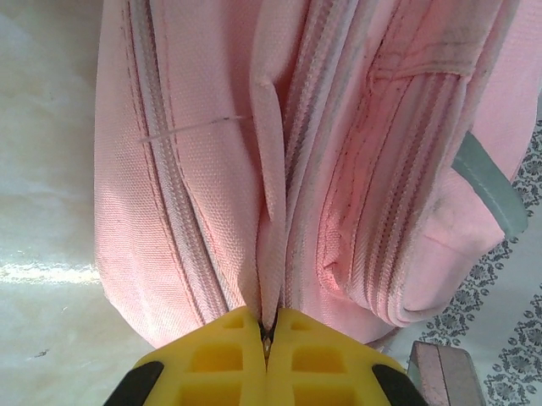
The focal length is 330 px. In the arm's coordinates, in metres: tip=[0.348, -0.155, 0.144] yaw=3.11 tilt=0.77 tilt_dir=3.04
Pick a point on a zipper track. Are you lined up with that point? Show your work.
Zipper track: at (174, 203)
Spot straight below the gripper: (101, 185)
Offset right in the picture ~ -0.006 m (measured parallel to the ground, though from here the point appears right of the landing spot)
Offset up in the picture ~ 0.028 m (measured parallel to the ground, though from here the point appears below the landing spot)
Picture right, in the arm's axes = (cos(yaw), sin(yaw)) = (cos(3.11), sin(3.11)) = (-1.000, 0.032)
Picture up, in the arm's axes = (-sin(yaw), cos(yaw)) = (-0.032, -1.000)
Move = offset right * picture right + offset up * picture up = -0.006 * (-1.000, 0.032) + 0.028 * (-0.032, -1.000) = (0.005, -0.028) m
New position = tip + move = (0.348, -0.155) + (0.005, -0.028) = (0.353, -0.183) m
Length of the move = sqrt(0.005**2 + (-0.028)**2) = 0.028 m
Lined up (within 0.02 m)? 0.028 >= 0.02, so no
